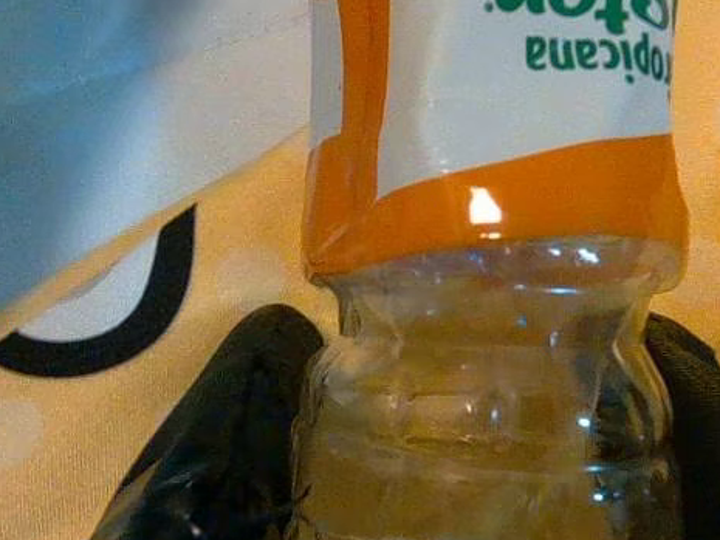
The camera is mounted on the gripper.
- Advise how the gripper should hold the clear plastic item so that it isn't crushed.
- Grip it gently from both sides, using only enough force to keep it from slipping, since its thin walls can buckle.
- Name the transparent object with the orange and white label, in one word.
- Bottle
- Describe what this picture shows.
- An upside-down clear plastic bottle with an orange and white Tropicana label sits between two black gripper fingers, in front of a yellow-orange fabric with a black curved marking and a pale blue-grey area at the upper left.
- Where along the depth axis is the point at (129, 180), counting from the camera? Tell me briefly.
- Somewhere near 11.7 cm.
